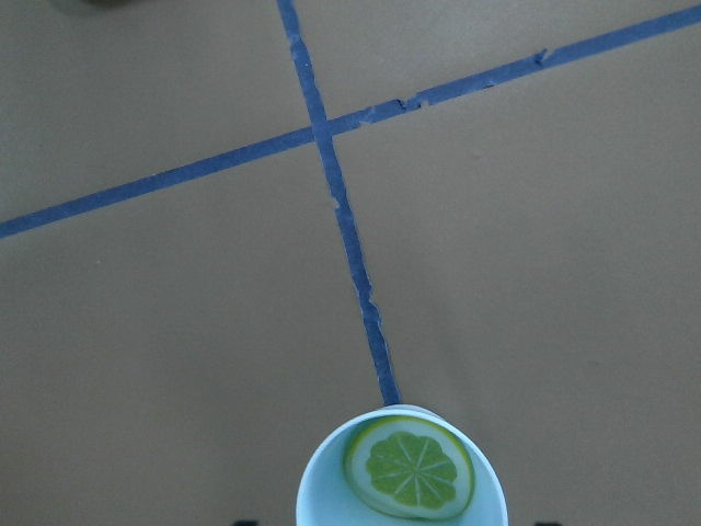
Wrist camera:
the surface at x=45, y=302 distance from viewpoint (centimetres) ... 30.5
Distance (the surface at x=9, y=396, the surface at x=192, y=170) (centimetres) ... 17.4
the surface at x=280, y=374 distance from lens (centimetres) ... 28.1
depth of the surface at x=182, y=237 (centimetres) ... 29.9
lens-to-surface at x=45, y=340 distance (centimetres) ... 30.3
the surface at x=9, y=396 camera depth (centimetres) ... 30.1
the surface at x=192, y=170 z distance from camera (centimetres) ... 30.3
